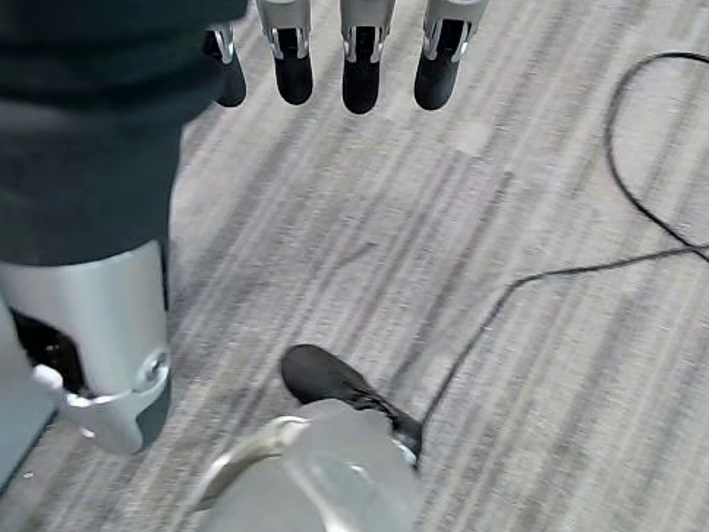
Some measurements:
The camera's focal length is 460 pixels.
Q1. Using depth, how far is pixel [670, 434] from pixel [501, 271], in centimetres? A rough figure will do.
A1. 24 cm

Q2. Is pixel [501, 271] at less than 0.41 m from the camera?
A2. no

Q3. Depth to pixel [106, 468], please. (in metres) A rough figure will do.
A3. 0.52 m

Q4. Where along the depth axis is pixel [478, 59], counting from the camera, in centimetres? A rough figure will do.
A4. 66 cm

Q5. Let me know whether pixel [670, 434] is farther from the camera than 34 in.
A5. no

